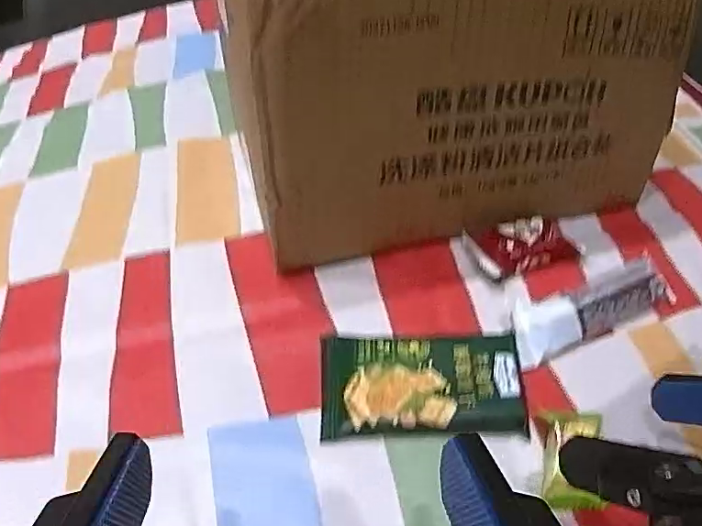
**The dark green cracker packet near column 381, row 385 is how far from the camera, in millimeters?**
225 mm

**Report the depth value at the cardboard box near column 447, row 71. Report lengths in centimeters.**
21.1 cm

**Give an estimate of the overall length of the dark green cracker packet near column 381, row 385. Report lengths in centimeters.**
8.2 cm

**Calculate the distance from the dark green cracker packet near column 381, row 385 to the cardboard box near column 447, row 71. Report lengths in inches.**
5.2 in

